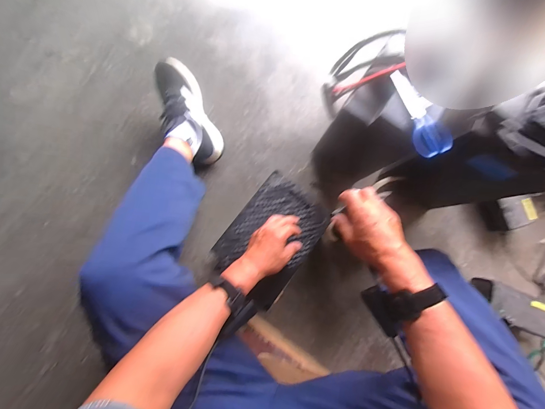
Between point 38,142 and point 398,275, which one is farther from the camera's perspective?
point 38,142

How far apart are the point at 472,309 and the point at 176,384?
485mm

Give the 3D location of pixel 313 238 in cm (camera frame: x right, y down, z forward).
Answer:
(9.1, 7.5, 54.4)

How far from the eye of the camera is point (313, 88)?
0.761 metres

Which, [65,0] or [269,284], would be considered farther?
[65,0]

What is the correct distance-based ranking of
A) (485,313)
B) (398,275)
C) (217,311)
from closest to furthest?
(398,275) → (217,311) → (485,313)

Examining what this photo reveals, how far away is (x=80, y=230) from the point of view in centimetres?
65.8

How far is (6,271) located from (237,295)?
70.6 centimetres

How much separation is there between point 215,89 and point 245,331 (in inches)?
25.81

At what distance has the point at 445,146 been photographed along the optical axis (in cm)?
42.2

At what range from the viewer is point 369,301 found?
1.231ft

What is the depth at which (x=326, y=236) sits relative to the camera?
0.681 metres

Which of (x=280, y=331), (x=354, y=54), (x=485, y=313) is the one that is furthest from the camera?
(x=280, y=331)

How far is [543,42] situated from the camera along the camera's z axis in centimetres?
75.9

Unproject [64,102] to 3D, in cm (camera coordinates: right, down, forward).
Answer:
(-58.1, -28.4, 67.5)

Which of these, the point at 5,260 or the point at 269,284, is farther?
the point at 5,260

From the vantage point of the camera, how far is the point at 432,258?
0.526 m

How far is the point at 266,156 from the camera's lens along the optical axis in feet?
2.350

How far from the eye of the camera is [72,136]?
2.301 feet

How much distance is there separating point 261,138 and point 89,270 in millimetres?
533

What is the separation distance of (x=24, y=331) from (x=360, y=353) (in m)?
0.862

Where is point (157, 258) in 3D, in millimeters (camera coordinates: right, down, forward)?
(-191, 90, 400)

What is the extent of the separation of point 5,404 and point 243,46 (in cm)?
115.6
